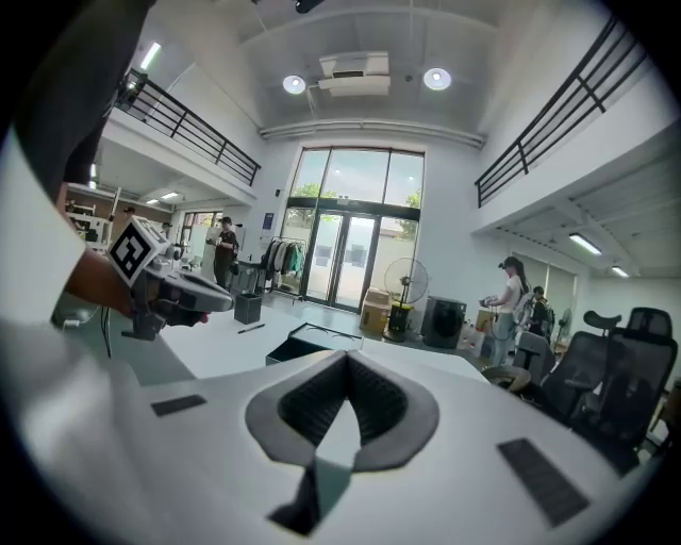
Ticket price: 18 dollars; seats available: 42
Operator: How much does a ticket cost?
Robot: 18 dollars
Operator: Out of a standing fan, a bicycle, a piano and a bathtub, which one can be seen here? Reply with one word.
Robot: Fan
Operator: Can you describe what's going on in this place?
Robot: This is a bright, high-ceilinged workspace with white walls, upper walkways with black railings, and tall glass doors at the far end. A white table with a few items sits in front, and several people are standing around the room, some holding devices. There is also a rack of clothes, a standing fan and some black mesh office chairs.
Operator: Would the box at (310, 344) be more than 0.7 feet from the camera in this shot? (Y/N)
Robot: Y
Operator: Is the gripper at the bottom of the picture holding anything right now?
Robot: No, nothing appears to be held between its dark jaws.
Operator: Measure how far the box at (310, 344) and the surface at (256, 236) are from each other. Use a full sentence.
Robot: From the box at (310, 344) to the surface at (256, 236) it is 15.3 feet.
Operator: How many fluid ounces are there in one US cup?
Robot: There are 8 US fluid ounces in one US cup.
